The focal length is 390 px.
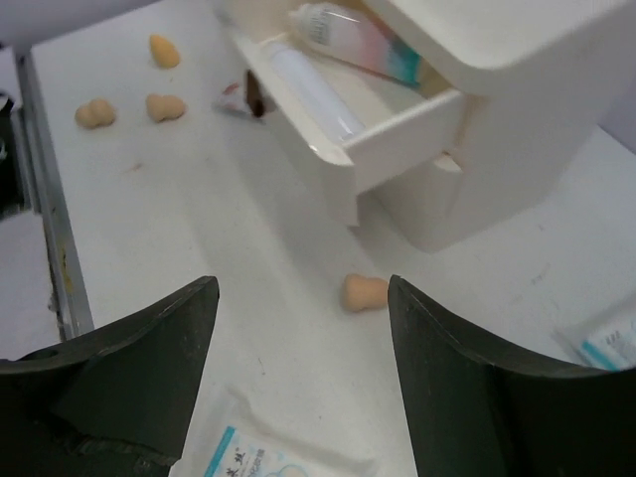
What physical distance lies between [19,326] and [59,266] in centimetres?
7.6

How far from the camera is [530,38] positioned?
25.7 cm

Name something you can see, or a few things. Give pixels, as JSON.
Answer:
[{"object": "pink-and-teal tube", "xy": [350, 38]}]

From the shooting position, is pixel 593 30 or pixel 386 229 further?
pixel 386 229

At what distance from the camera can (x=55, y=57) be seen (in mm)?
640

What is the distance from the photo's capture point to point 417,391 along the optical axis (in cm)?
11.1

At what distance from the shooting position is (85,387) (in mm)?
68

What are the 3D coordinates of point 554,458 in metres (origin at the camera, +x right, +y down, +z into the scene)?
(0.033, 0.030, 0.053)

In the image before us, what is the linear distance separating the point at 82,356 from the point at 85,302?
42.6cm

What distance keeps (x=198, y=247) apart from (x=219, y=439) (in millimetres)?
216

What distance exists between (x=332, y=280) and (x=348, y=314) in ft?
0.14

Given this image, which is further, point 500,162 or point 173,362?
point 500,162

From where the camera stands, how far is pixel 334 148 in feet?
0.85

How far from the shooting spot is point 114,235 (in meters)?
0.48

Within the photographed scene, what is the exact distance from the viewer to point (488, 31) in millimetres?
265

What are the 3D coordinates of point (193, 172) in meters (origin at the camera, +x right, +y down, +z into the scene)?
(-0.168, -0.097, 0.522)

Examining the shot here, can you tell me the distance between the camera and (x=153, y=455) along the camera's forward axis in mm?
96

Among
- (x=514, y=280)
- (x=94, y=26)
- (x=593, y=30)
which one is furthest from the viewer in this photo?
(x=94, y=26)
